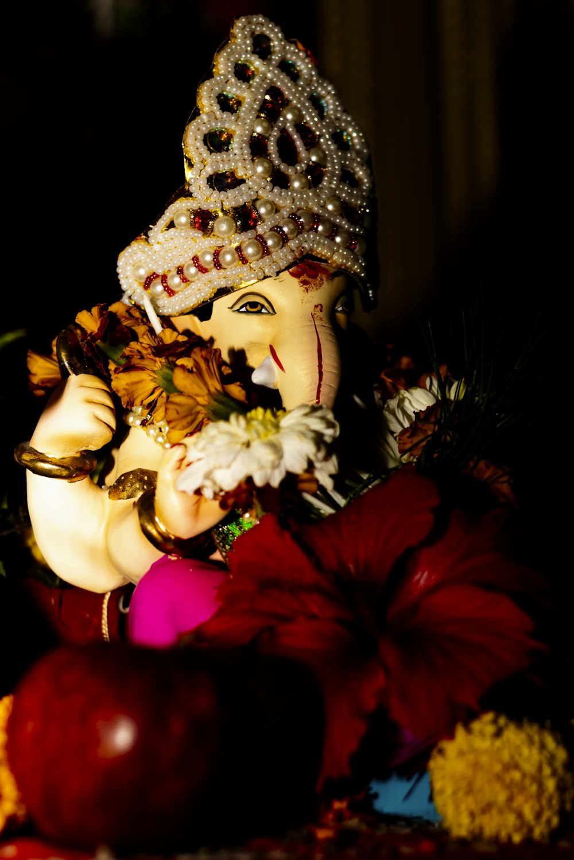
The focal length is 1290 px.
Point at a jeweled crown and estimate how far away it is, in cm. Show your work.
Pixel: (255, 180)
Edge pixels: (185, 312), (314, 65)
Apparent size = sqrt((314 - 185)**2 + (312 - 65)**2) = 279 px
Actual size ~ 10.0 cm
Depth = focal length * actual size / apparent size = 1290 * 10.0 / 279 = 46.2 cm
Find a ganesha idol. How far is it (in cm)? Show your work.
Pixel: (247, 503)
Edge pixels: (235, 834), (259, 15)
Apparent size = sqrt((259 - 235)**2 + (834 - 15)**2) = 819 px
Actual size ~ 24.8 cm
Depth = focal length * actual size / apparent size = 1290 * 24.8 / 819 = 39.1 cm
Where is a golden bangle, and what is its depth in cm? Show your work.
Pixel: (55, 464)
Edge pixels: (14, 457), (94, 469)
Apparent size = sqrt((94 - 14)**2 + (469 - 457)**2) = 81 px
Actual size ~ 2.8 cm
Depth = focal length * actual size / apparent size = 1290 * 2.8 / 81 = 44.6 cm
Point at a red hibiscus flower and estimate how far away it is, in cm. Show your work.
Pixel: (381, 608)
Edge pixels: (218, 595), (531, 621)
Apparent size = sqrt((531 - 218)**2 + (621 - 595)**2) = 314 px
Actual size ~ 9.1 cm
Depth = focal length * actual size / apparent size = 1290 * 9.1 / 314 = 37.4 cm
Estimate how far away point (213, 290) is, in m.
0.456
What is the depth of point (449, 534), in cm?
38.3
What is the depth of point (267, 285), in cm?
45.8
